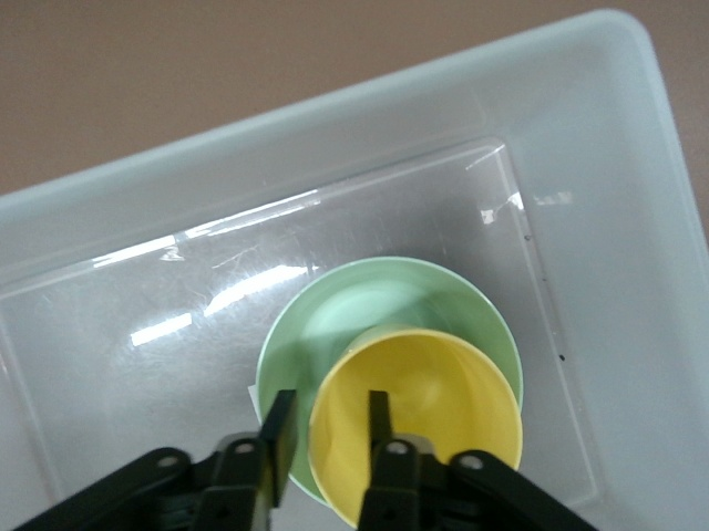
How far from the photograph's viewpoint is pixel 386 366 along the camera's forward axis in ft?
0.743

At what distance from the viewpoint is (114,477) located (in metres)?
0.104

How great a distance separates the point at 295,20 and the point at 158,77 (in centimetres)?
8.1

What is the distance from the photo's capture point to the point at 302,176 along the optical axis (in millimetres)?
206

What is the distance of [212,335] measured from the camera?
0.777 feet

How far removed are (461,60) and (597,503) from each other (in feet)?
0.828

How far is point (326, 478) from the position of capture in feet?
0.540

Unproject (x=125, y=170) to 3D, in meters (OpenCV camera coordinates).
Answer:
(-0.073, -0.031, 0.134)

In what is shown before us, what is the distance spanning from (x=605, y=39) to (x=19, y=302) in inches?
11.74

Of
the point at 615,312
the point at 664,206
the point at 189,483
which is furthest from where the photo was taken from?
the point at 615,312

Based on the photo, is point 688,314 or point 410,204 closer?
point 688,314

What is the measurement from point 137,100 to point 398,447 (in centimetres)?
22.6

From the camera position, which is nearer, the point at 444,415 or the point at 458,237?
the point at 444,415

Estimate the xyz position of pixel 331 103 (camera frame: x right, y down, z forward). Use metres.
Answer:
(-0.008, -0.053, 0.135)

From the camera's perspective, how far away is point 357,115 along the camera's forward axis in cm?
15.0

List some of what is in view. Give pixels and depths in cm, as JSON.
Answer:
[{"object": "bowl", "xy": [367, 298], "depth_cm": 23.8}, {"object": "cup", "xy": [425, 405], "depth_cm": 21.9}]

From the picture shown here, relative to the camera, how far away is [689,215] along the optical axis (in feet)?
0.462

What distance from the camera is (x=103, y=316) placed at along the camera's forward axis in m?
0.235
